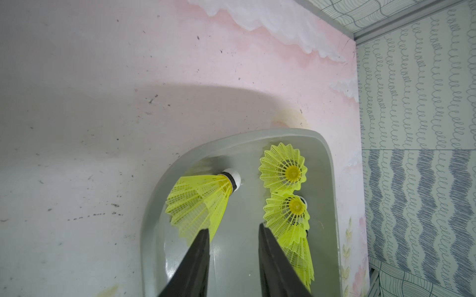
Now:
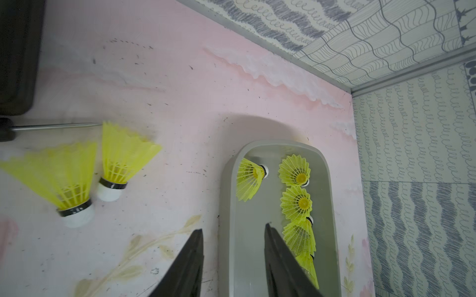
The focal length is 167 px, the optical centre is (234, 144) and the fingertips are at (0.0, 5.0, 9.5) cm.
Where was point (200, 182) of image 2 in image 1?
[110, 228]
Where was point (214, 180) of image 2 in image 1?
[138, 217]
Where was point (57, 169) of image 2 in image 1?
out of view
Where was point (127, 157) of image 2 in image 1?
out of view
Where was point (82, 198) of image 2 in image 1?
out of view
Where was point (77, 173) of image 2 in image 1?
out of view
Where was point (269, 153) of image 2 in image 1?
[243, 146]
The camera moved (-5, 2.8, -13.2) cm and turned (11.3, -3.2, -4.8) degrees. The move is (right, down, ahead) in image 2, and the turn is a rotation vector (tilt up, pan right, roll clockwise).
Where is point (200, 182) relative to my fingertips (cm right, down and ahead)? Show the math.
Match in image 1: (110, 228)
Lens distortion: small
Without the rotation = (110, 228) rotated by (-11.3, 3.2, 4.8) degrees = (102, 258)
Disparity in x = 102 - 200 = -98 px
Pixels from centre = 102 - 234 = -132 px
Depth = (focal length × move right - pixels from centre × move ahead) / disparity = (167 × (-5) - (-132) × (-13.2)) / (-98) = (-835 - 1742.4) / (-98) = -2577.4 / (-98) = 26.3 cm
Right of the camera ≈ -5.3 cm
Down from the camera ≈ 5.6 cm
Offset = (right, down, depth) - fingertips = (-5.3, 5.6, 26.3) - (0.0, 5.0, 9.5) = (-5.3, 0.6, 16.8) cm
Between the fingers? no
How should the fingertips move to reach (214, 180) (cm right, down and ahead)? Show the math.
Match in image 1: (138, 217)
Lens distortion: small
Without the rotation = (138, 217) rotated by (-11.3, 3.2, 4.8) degrees = (133, 248)
Disparity in x = 133 - 214 = -81 px
Pixels from centre = 133 - 234 = -101 px
Depth = (focal length × move right - pixels from centre × move ahead) / disparity = (167 × (-5) - (-101) × (-13.2)) / (-81) = (-835 - 1333.2) / (-81) = -2168.2 / (-81) = 26.8 cm
Right of the camera ≈ -3.1 cm
Down from the camera ≈ 5.3 cm
Offset = (right, down, depth) - fingertips = (-3.1, 5.3, 26.8) - (0.0, 5.0, 9.5) = (-3.1, 0.3, 17.3) cm
Between the fingers? no
